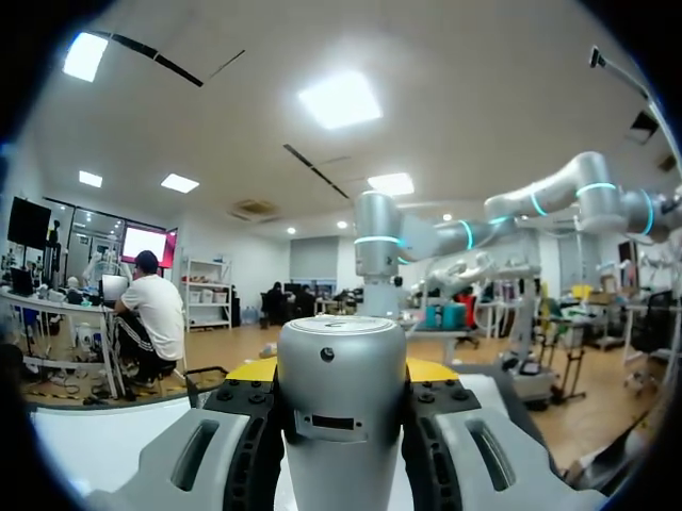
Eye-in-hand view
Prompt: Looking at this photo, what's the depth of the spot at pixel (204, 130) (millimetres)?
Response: 1812 millimetres

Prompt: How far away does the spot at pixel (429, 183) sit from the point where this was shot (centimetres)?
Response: 315.8 centimetres

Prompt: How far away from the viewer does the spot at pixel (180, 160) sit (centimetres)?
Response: 225.0 centimetres

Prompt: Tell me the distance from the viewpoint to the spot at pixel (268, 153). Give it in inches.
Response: 97.7 inches

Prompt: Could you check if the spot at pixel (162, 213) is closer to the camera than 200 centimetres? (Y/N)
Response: N

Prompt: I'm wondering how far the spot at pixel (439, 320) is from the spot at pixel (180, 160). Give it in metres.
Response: 3.563 metres

